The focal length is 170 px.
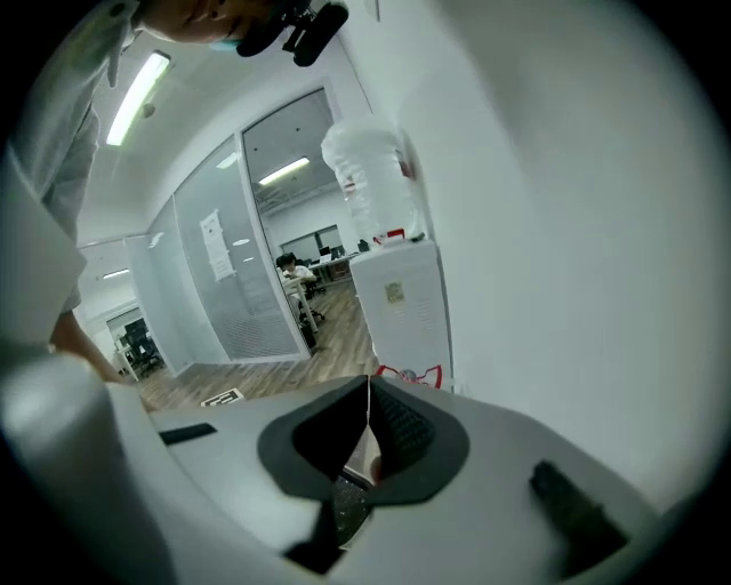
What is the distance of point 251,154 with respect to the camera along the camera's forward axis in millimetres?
2125

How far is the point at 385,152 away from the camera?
17.76 inches

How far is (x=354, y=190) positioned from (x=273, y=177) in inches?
143.65

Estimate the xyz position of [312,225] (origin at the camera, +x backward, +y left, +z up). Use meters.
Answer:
(-4.197, 1.473, 1.799)

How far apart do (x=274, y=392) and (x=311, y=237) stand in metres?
3.96

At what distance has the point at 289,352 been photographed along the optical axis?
5.485 ft

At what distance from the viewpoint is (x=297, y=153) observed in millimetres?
2566

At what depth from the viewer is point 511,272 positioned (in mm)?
185

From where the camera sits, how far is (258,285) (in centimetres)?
146.4

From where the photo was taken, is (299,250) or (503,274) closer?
(503,274)

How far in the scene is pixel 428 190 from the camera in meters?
0.42

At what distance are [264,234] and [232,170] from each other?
0.74m

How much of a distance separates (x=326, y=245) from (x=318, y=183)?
5.253 ft

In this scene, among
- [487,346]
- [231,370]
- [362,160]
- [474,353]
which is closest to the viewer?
[487,346]

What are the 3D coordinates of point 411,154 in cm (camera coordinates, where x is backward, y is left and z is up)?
(-44.6, -13.4, 43.9)

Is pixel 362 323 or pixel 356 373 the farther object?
pixel 362 323

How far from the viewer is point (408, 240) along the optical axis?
0.53 meters
